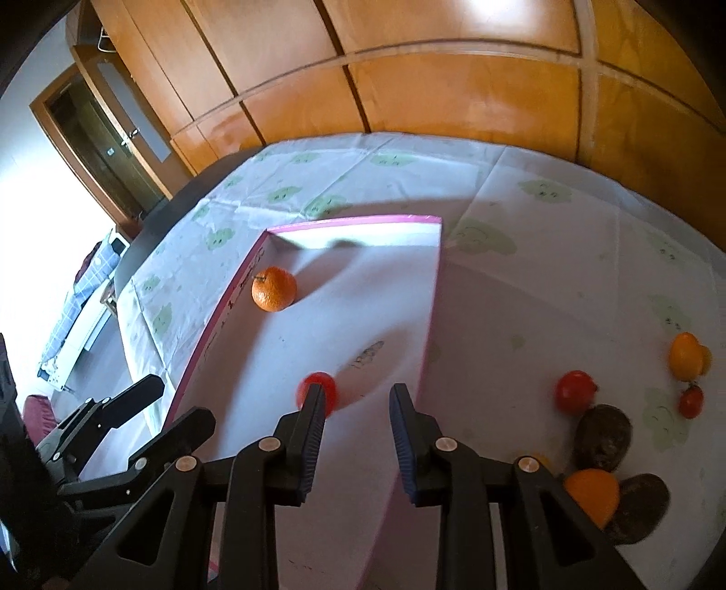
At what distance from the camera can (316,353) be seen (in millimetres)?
207

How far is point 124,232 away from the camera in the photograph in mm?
1548

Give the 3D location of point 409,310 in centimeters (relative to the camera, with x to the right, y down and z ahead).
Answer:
(3.8, -0.5, 20.2)

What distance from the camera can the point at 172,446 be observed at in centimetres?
9.9

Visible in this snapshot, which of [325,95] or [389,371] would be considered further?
[325,95]

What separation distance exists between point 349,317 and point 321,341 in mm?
29

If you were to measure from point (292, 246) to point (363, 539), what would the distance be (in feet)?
0.881

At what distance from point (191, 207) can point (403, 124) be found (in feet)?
1.616

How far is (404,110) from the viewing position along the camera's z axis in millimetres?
360

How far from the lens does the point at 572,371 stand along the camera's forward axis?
5.68 inches

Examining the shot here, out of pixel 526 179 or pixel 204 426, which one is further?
pixel 526 179

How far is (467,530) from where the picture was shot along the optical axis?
0.144 ft

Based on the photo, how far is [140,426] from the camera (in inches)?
9.01

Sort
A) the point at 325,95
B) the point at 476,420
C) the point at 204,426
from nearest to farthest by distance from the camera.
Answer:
the point at 204,426 < the point at 476,420 < the point at 325,95

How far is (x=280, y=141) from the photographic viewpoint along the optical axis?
1.974 ft

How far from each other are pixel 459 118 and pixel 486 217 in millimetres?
222

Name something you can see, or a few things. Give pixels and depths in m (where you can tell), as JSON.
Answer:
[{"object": "small red fruit", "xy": [690, 402]}, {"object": "red tomato", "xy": [576, 390], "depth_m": 0.122}, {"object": "pink-rimmed white tray", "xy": [385, 302], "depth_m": 0.212}, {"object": "orange", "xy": [274, 288], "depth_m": 0.217}, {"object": "yellow-orange fruit", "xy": [685, 354]}]

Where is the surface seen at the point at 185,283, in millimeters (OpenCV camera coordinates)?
(-245, -49, 342)
